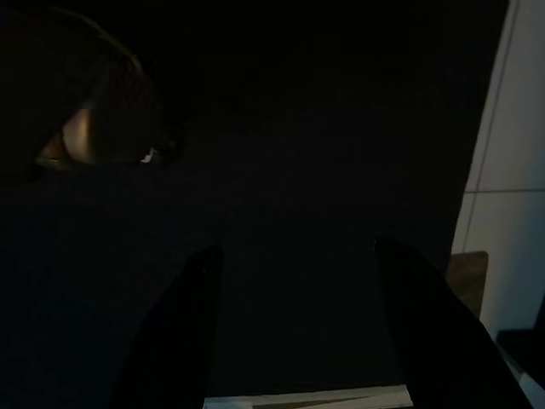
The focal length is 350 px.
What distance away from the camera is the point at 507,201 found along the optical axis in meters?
1.056

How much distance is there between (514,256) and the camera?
1078 millimetres

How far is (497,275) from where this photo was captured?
3.559 feet

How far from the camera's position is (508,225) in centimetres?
106.4

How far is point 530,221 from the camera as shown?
3.487 feet

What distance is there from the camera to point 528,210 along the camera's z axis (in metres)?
1.058
